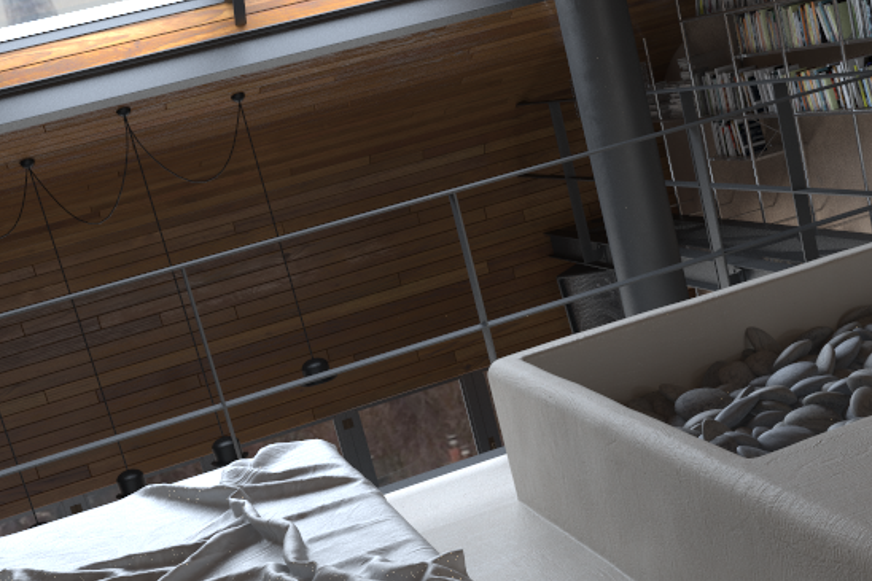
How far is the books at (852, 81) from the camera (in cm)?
692.8
